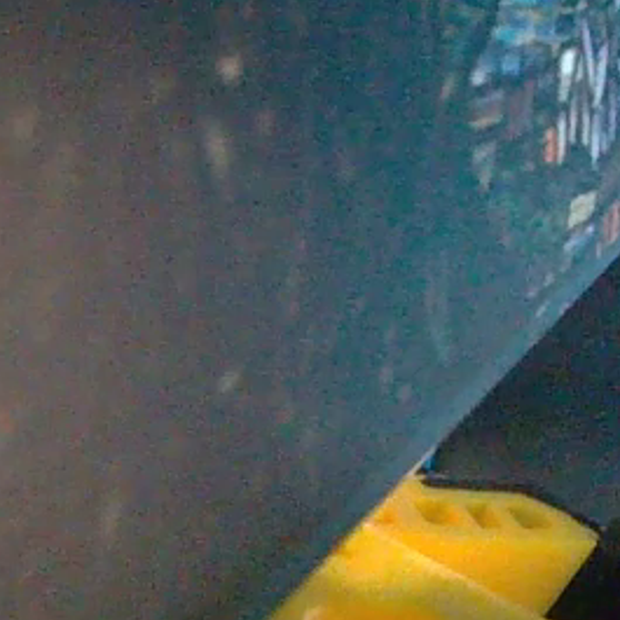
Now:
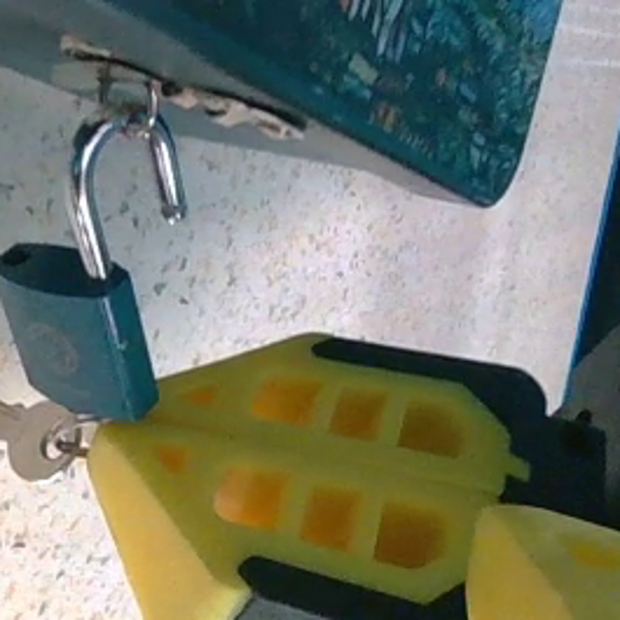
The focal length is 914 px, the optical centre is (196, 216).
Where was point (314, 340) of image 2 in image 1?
moved
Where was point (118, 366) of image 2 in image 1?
moved
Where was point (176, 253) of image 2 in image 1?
hidden
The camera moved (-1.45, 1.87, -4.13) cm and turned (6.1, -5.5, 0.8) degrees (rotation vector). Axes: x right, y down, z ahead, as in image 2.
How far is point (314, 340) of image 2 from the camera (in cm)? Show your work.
In image 1: it moved, so can't triangulate
Depth ~ 15.9 cm
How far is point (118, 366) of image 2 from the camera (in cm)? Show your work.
In image 1: it moved, so can't triangulate
Depth ~ 13.8 cm
